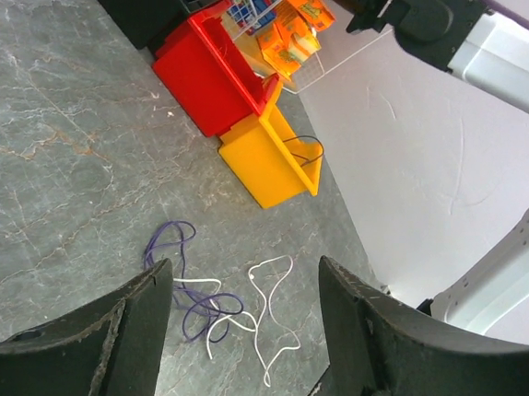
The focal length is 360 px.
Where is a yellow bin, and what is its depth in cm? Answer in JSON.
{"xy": [265, 163], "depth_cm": 44.0}
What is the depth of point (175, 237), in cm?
33.4
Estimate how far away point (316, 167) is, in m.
0.488
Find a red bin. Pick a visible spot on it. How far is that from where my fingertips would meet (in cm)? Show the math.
Where the fingertips would meet: at (244, 269), depth ≈ 14.9 cm
Red bin: at (200, 64), depth ≈ 38.3 cm
Forward = object depth - fingertip depth = 38.3 - 14.9 = 23.4 cm
Right of the fingertips ≈ -5.0 cm
Down from the fingertips ≈ -18.7 cm
Straight-line distance = sqrt(forward^2 + right^2 + down^2) = sqrt(23.4^2 + (-5.0)^2 + (-18.7)^2) = 30.4 cm
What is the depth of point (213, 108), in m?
0.412
